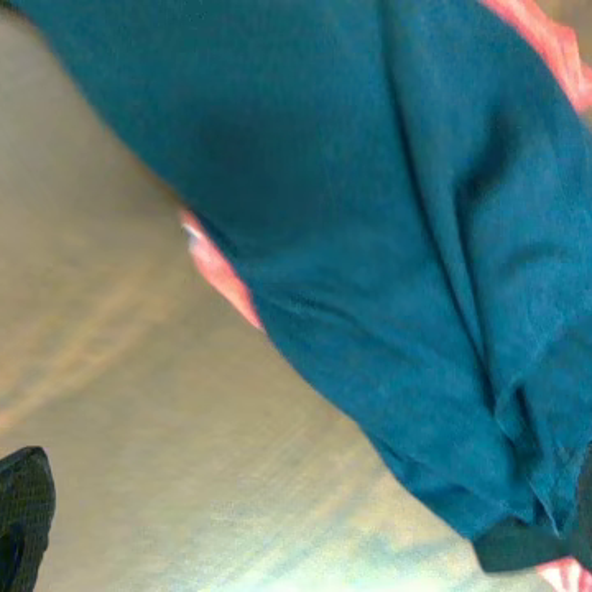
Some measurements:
Is the navy cloth garment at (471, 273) to your left, gripper-wise?
1) No
2) Yes
-> 1
How far forward, along the gripper's axis, is the navy cloth garment from the tips of the jaws?
1) 10.0 cm
2) 21.4 cm
-> 2
